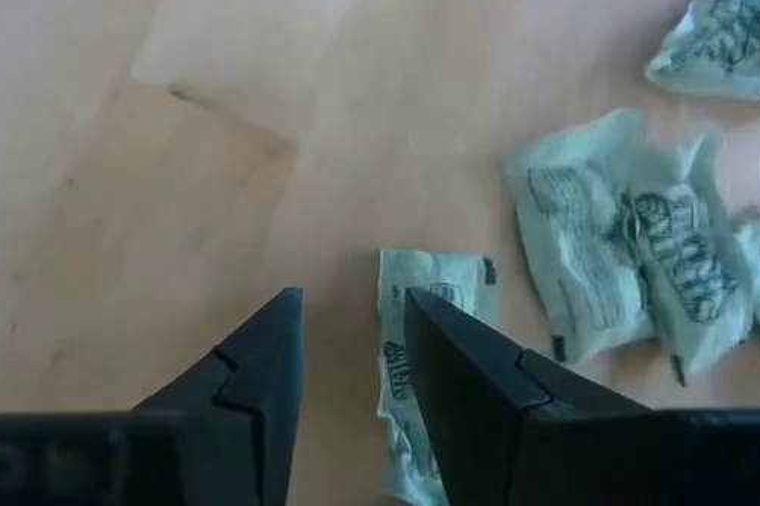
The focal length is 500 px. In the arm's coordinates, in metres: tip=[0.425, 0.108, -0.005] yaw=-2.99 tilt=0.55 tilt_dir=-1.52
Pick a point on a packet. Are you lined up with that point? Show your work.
Packet: pixel (394, 324)
Going straight down, the gripper lands at: (362, 315)
Offset right in the image ≈ 0.007 m
Offset up in the image ≈ -0.002 m
Image right, in the arm's axes = (cos(yaw), sin(yaw)) = (cos(-2.99), sin(-2.99)) = (-0.989, -0.151)
Image up, in the arm's axes = (-sin(yaw), cos(yaw)) = (0.151, -0.989)
Move = offset right × image right + offset up × image up = 0.007 × (-0.989, -0.151) + (-0.002) × (0.151, -0.989) = (-0.007, 0.001) m
Goal = tip + move = (0.425, 0.108) + (-0.007, 0.001) = (0.418, 0.109) m
Length of the move = √((-0.007)² + 0.001²) = 0.007 m
Lined up (within 0.02 m)? 0.007 < 0.02, so yes
